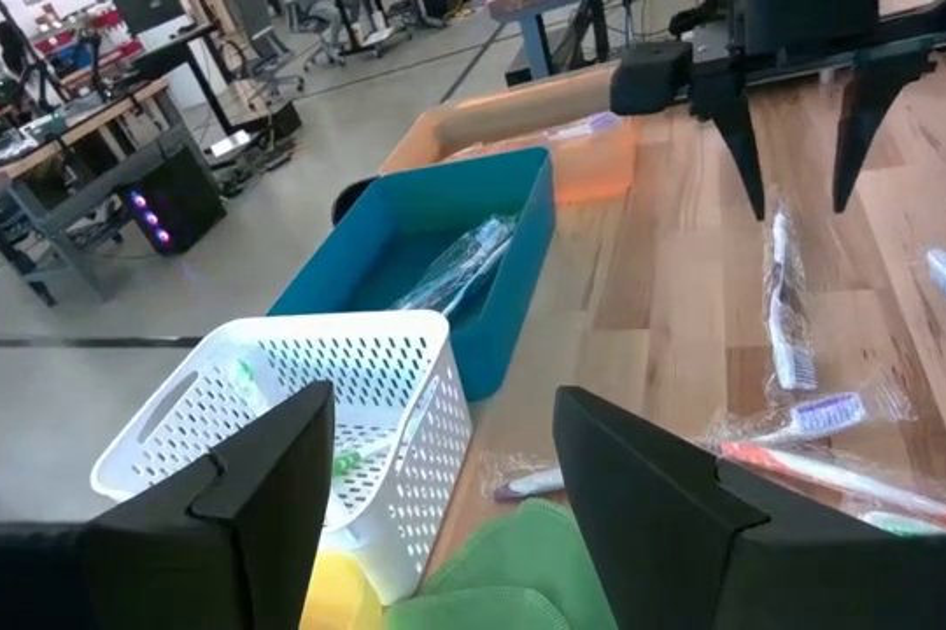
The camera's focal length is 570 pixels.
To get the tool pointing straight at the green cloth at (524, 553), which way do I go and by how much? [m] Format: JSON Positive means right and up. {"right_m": 0.051, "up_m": -0.151}
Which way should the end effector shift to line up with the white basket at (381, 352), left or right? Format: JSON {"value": "left"}
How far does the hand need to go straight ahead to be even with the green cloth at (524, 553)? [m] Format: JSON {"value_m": 0.129}
